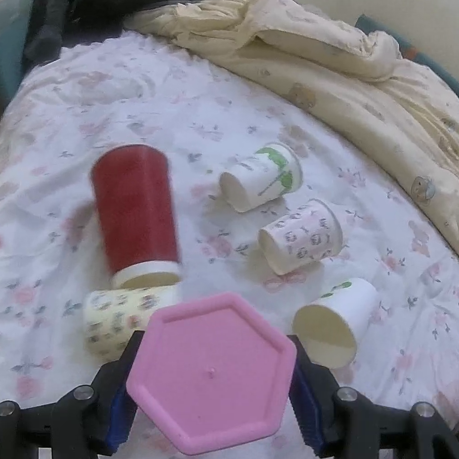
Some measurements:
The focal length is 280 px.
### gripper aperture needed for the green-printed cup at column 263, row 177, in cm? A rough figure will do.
6 cm.

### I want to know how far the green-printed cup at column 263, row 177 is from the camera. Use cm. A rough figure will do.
29 cm.

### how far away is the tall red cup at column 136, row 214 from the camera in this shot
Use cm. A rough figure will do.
22 cm.

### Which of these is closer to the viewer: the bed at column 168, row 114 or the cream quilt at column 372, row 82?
The bed.

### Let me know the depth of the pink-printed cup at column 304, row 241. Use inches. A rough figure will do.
10 in.

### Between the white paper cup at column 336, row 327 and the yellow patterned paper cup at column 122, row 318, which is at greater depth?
The white paper cup.

